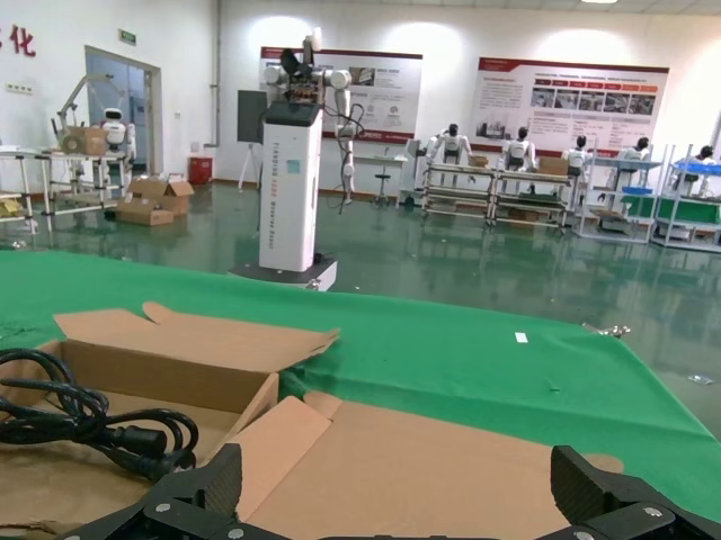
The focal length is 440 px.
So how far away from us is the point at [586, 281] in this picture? about 3808 millimetres
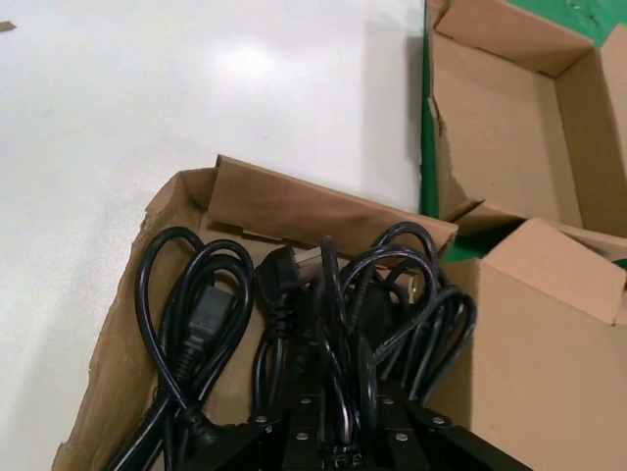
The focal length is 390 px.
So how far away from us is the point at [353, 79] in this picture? about 370 millimetres
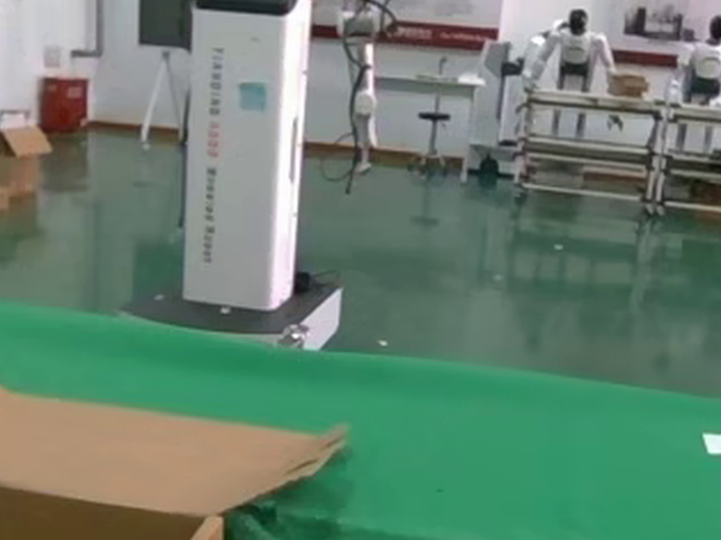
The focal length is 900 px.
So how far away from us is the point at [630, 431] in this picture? about 698 millimetres
